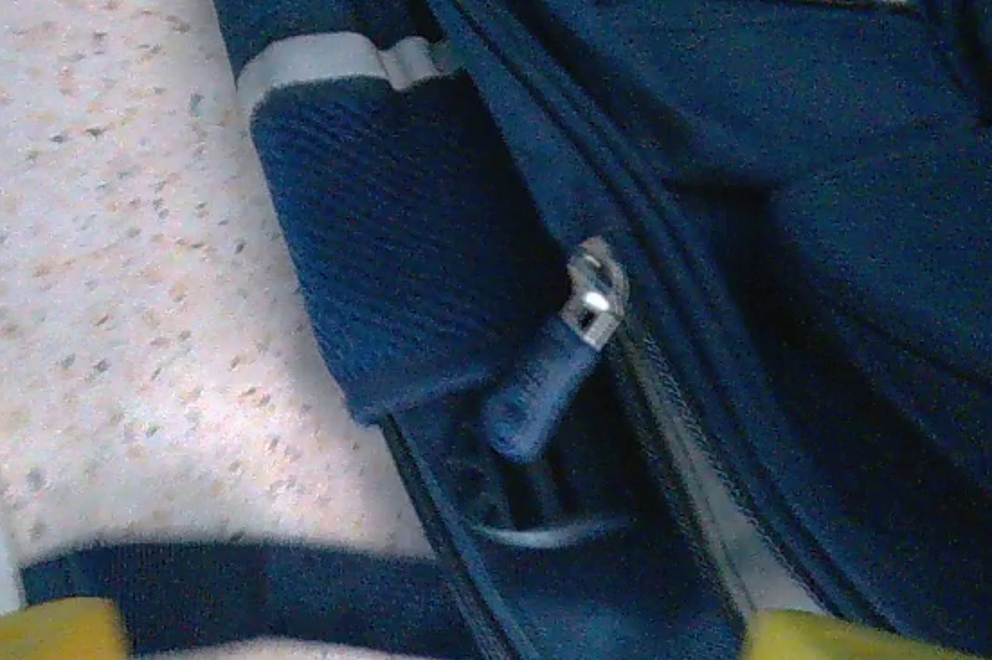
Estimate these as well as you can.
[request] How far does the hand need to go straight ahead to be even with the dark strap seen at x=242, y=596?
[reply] ~0.06 m
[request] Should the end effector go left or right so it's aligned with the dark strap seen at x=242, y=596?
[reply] left
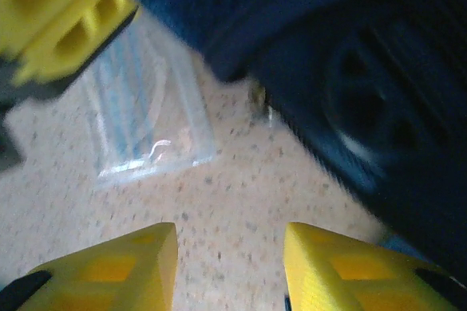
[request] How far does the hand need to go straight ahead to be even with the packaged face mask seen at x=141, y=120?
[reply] ~0.11 m
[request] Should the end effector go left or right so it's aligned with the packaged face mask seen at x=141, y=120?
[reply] left
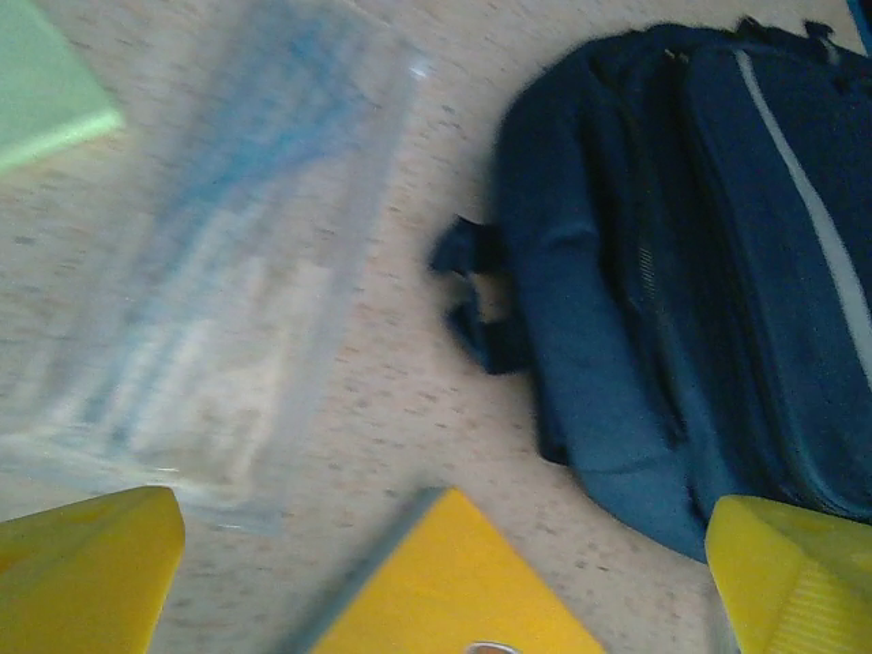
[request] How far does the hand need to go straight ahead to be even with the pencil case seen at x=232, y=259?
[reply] ~0.12 m
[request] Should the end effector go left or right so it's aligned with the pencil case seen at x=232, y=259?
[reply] left
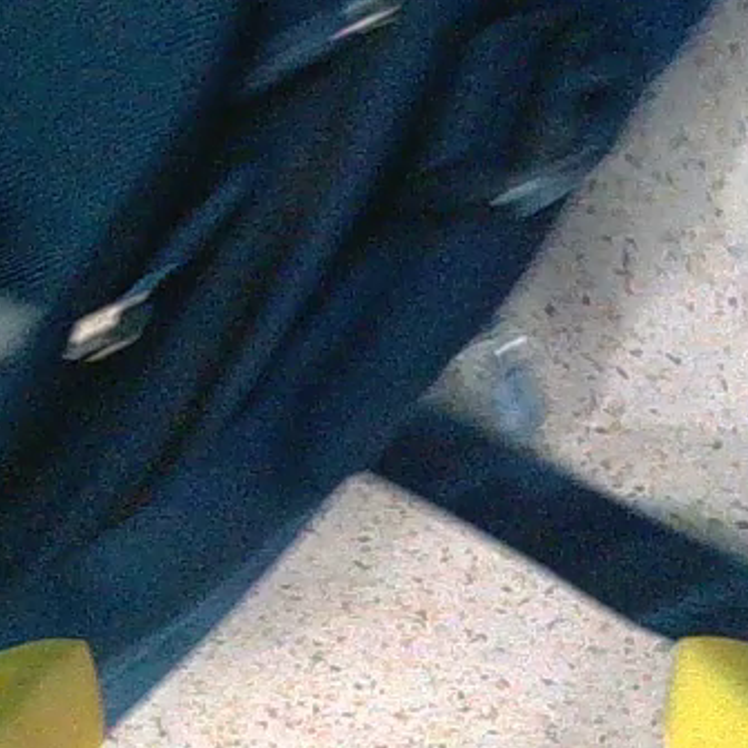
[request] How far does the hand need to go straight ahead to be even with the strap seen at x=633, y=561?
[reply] ~0.09 m
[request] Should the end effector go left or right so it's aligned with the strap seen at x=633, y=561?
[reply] right
